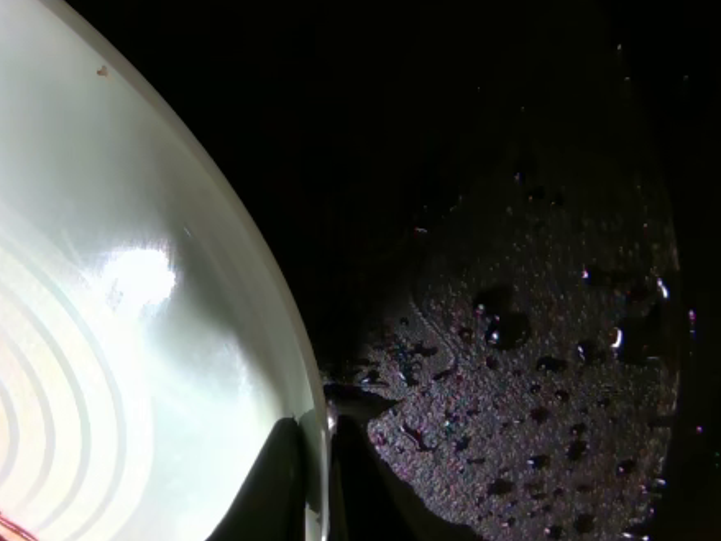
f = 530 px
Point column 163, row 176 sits 7.9 cm from the camera.
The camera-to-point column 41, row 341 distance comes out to 9.2 cm.
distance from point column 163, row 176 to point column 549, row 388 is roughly 8.0 cm
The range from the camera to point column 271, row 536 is 5.7 cm.
